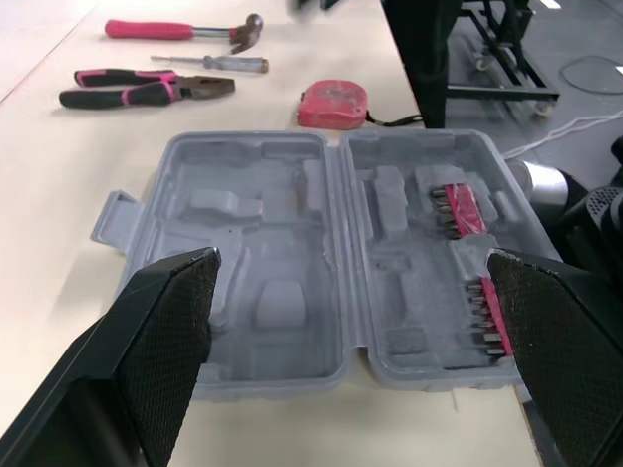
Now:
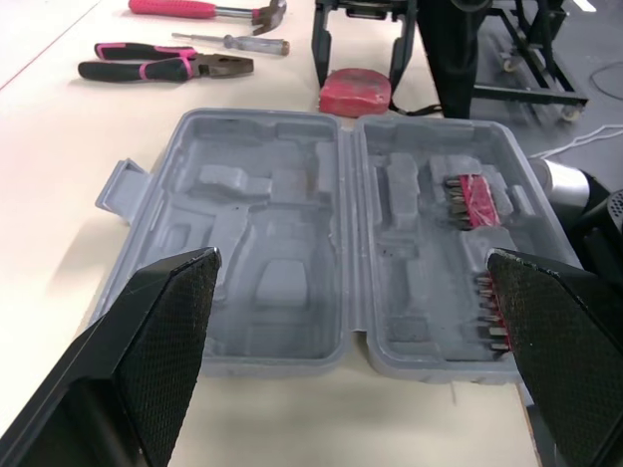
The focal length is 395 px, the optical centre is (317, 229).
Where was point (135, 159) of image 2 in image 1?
[126, 190]
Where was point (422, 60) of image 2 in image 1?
[398, 68]
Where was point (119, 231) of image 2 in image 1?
[115, 262]
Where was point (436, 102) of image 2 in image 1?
[415, 112]
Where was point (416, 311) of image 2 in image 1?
[412, 322]
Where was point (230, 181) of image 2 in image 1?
[222, 205]
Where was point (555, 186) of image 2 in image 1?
[535, 186]
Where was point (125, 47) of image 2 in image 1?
[105, 73]
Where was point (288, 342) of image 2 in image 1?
[291, 362]
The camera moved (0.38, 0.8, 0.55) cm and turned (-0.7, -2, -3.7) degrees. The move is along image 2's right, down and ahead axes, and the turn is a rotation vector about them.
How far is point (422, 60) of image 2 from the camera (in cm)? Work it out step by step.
In image 1: (398, 68)
Lens distortion: small
Corrected for the turn = (398, 68) rotated by (0.7, 2, 3.7) degrees = (423, 67)
Disparity in y = 67 - 60 = 7 px, too small to triangulate
Estimated depth ≈ 41.5 cm
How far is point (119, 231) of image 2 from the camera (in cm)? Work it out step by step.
In image 1: (115, 262)
Lens distortion: small
Corrected for the turn = (115, 262) rotated by (0.7, 2, 3.7) degrees = (131, 244)
Disparity in y = 244 - 231 = 13 px
Pixels from centre = 244 - 229 = 15 px
Depth = (focal length * move down - pixels from centre * move ahead) / disparity = (395 * 0.8 - 15 * 0.55) / 13 = (316 - 8.25) / 13 = 307.75 / 13 = 23.7 cm
